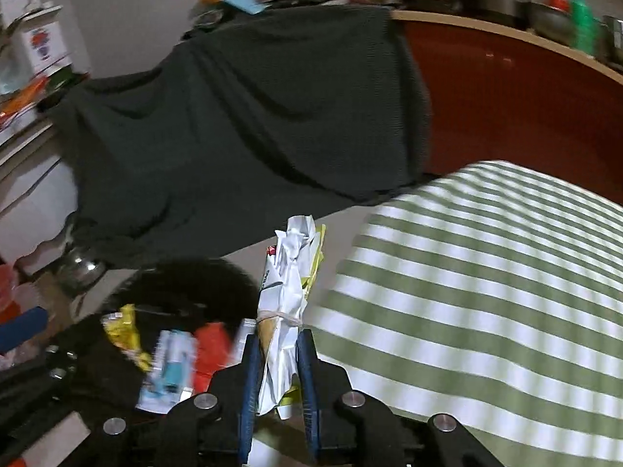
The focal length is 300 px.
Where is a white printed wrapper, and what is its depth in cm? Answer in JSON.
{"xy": [291, 266], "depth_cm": 13.7}
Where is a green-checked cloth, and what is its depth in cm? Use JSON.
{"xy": [499, 296], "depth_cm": 15.0}
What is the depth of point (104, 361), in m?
0.29
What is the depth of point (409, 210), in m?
0.23
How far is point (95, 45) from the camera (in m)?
1.67
